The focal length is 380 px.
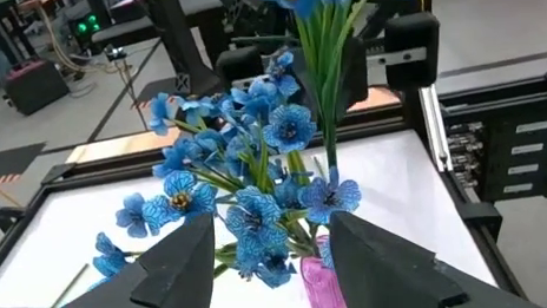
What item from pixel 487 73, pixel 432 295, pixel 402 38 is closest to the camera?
pixel 432 295

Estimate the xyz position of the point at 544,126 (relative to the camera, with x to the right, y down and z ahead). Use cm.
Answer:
(43.2, -4.3, 65.5)

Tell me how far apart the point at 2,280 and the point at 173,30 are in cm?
49.3

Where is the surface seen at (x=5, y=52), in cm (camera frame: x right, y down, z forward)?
(-286.0, -108.7, 382.5)

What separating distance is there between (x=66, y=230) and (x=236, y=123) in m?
0.559

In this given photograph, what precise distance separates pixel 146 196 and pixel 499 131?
0.612 meters

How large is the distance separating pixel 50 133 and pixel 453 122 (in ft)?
11.173

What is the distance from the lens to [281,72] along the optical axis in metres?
0.246

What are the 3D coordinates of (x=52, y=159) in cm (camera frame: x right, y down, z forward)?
(-171.4, 4.4, 280.0)

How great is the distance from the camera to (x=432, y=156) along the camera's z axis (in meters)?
0.603

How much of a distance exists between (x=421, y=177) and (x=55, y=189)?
69.4 centimetres

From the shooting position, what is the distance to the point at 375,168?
0.610 m

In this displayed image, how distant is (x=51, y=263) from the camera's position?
1.921ft

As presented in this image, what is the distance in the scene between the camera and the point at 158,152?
0.767m

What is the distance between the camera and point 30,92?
3.615 metres

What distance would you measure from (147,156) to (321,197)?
2.061 feet

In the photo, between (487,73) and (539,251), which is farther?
(487,73)

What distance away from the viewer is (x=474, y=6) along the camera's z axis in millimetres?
3275

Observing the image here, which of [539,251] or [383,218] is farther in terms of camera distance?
[539,251]

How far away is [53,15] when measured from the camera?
14.785 feet

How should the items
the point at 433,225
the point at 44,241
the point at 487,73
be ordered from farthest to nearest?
the point at 487,73, the point at 44,241, the point at 433,225

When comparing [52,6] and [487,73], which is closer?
[487,73]

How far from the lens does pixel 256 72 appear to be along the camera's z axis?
354mm
